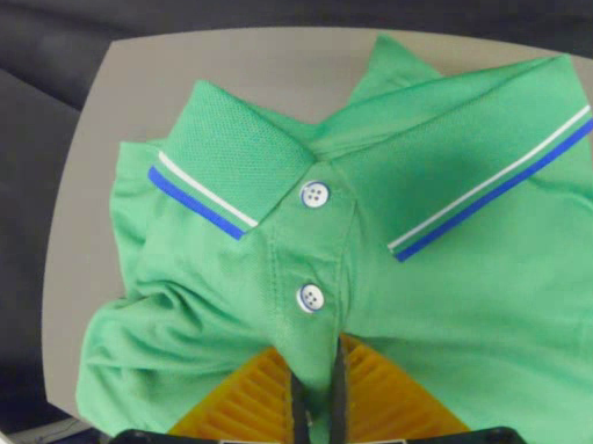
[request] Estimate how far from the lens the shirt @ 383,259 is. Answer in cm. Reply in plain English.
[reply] The shirt @ 383,259 appears at a camera distance of 13.7 centimetres.
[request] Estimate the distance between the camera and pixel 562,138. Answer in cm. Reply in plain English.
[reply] From where the picture was taken, pixel 562,138 is about 11.2 centimetres away.
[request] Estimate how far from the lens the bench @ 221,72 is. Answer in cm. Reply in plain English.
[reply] The distance between the camera and the bench @ 221,72 comes out to 17.4 centimetres.
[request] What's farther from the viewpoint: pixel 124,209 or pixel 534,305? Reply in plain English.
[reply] Between pixel 124,209 and pixel 534,305, the one lying at greater depth is pixel 124,209.
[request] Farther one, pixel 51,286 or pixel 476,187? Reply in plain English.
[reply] Of pixel 51,286 and pixel 476,187, the one with the larger depth is pixel 51,286.
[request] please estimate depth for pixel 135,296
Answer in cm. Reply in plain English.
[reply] The distance between the camera and pixel 135,296 comes out to 15.0 centimetres.
